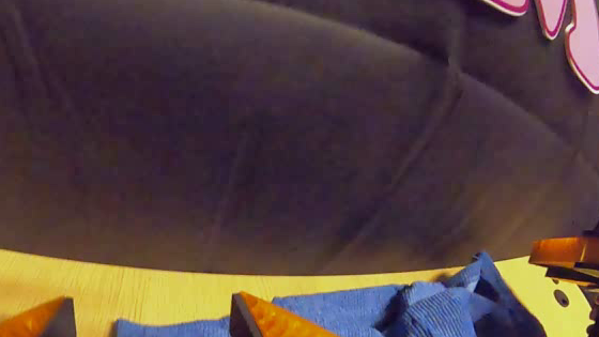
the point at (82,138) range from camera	175mm
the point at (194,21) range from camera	157mm
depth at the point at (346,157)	248mm
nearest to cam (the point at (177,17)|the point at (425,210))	the point at (177,17)
